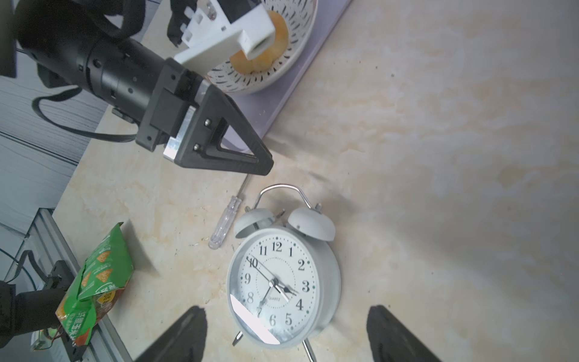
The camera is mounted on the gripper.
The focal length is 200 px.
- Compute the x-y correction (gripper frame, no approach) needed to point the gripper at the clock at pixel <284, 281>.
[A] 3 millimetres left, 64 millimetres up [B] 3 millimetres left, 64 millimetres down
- B
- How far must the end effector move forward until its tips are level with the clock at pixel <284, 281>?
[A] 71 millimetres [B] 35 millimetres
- A
